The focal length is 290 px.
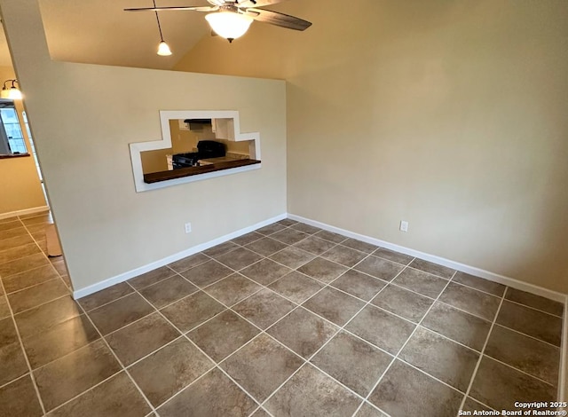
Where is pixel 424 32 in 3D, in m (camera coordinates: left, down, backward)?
(-1.34, -1.68, -2.74)

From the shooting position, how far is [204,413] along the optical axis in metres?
1.61

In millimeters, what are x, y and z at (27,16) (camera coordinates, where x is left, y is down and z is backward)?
(1814, -1357, -2027)

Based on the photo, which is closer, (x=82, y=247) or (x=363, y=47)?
(x=82, y=247)

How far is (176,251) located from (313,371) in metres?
2.13

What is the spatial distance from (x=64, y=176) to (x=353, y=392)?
8.91 ft

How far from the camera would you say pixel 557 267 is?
250 cm

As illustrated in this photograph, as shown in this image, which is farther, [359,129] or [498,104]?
[359,129]

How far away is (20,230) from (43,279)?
197 centimetres

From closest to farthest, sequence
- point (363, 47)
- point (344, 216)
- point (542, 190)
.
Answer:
point (542, 190), point (363, 47), point (344, 216)

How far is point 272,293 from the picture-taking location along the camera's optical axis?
2.70 metres

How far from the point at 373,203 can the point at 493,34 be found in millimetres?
1932

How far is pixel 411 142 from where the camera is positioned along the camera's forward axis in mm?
3076

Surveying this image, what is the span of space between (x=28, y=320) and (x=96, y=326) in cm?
63

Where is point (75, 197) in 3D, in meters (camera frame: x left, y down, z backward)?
(1.80, -0.10, -2.48)

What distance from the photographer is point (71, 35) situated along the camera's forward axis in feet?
12.5

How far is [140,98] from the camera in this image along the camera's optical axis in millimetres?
2676

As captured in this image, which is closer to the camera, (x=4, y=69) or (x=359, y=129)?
(x=359, y=129)

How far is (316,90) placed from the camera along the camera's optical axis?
12.2 feet

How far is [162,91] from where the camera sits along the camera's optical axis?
2809 millimetres

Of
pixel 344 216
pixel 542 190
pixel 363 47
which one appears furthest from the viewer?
pixel 344 216

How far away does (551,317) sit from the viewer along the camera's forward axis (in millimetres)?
2344

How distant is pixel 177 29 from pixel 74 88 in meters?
2.87
